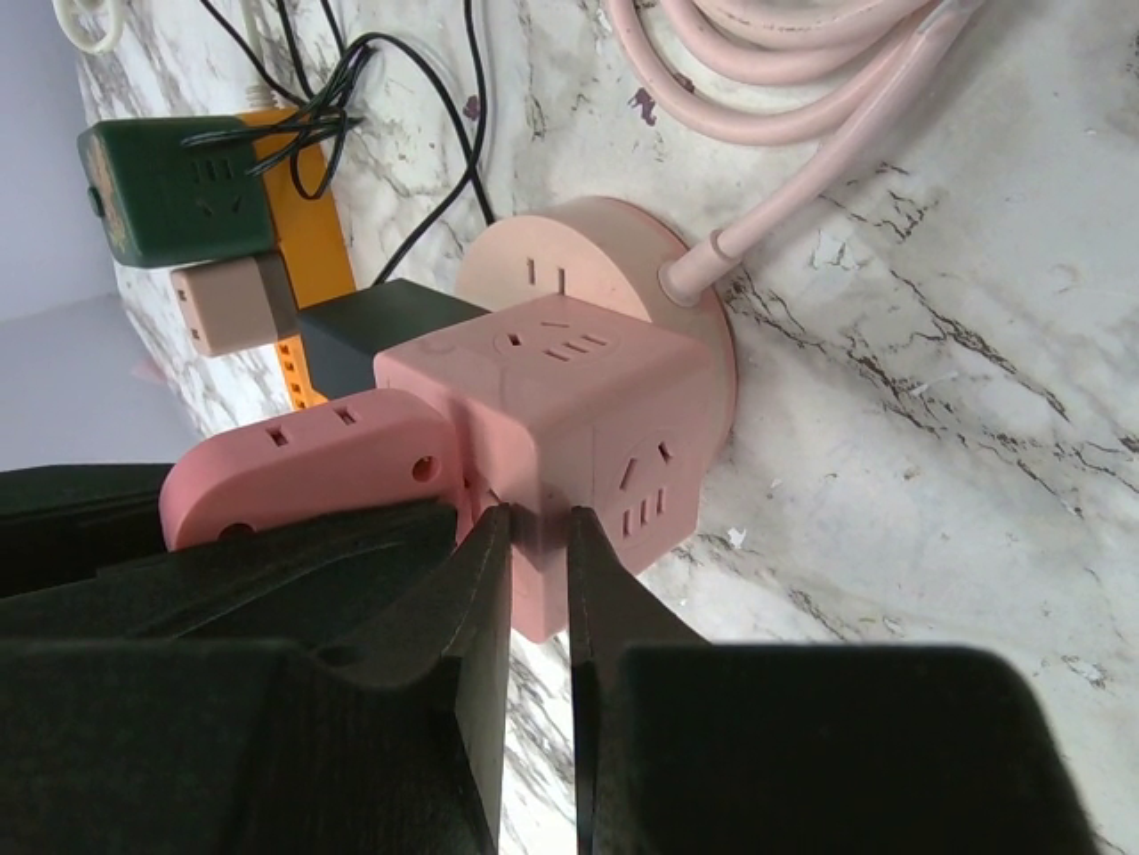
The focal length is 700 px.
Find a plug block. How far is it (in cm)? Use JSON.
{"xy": [312, 467], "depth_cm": 12.5}
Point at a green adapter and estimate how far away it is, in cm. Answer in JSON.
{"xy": [178, 187], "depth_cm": 28.3}
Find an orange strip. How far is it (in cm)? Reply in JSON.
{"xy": [303, 232], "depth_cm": 32.7}
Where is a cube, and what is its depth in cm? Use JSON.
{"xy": [570, 401], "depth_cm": 14.4}
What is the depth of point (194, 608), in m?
0.105
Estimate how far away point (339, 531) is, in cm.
12.6
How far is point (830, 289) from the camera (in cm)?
17.1
